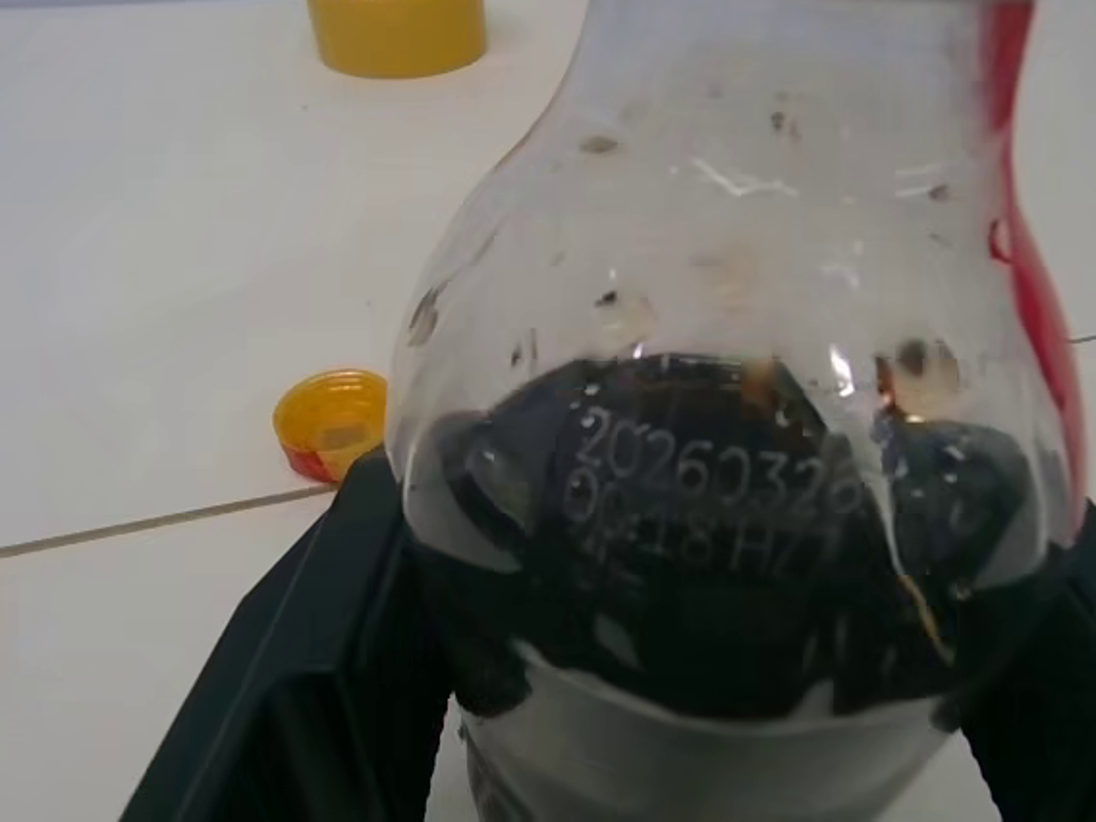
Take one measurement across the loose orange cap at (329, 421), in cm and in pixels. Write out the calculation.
True size ≈ 3.0 cm
Endpoints: (288, 460), (379, 374)
Apparent size = √((379 - 288)² + (460 - 374)²) = 125 px
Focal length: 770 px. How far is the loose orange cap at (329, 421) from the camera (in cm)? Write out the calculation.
Distance = focal length × true size / apparent size = 770 × 3.0 / 125 = 18.5 cm
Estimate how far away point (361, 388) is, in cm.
19.5
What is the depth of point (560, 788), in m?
0.07
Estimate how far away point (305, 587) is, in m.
0.06
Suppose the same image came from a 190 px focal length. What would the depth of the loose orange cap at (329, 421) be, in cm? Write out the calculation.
Distance = focal length × true size / apparent size = 190 × 3.0 / 125 = 4.6 cm
